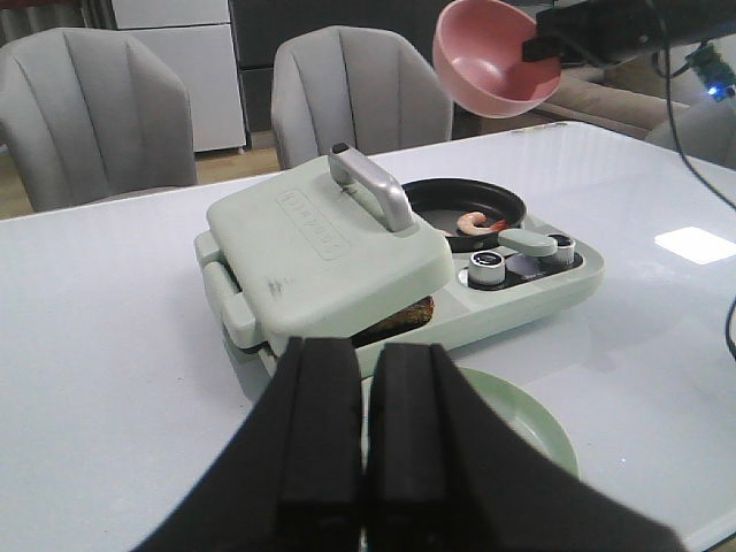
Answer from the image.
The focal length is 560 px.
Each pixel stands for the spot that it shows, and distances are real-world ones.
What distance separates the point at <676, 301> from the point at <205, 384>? 19.0 in.
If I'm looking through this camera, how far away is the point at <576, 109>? 68.0 in.
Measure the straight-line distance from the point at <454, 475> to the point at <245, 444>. 1.2 in.
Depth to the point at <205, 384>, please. 19.7 in.
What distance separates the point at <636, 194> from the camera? 33.5 in.
